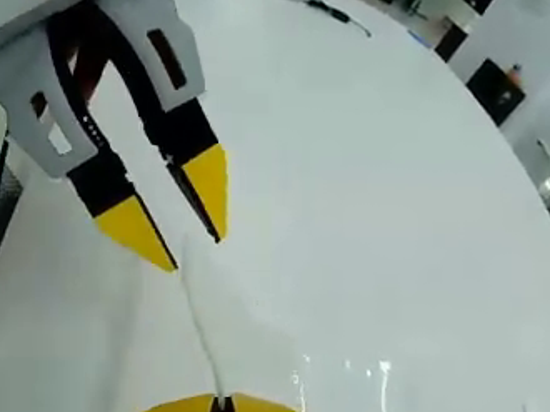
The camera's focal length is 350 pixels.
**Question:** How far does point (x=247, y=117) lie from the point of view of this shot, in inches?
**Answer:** 15.5 in

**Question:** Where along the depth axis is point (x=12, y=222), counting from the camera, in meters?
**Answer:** 0.198 m

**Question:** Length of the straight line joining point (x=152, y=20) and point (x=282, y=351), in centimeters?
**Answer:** 22.3 cm

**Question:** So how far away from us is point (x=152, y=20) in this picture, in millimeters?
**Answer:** 123 mm

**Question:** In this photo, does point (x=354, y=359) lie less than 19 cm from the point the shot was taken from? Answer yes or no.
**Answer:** No

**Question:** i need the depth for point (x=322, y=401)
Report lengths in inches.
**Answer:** 9.0 in

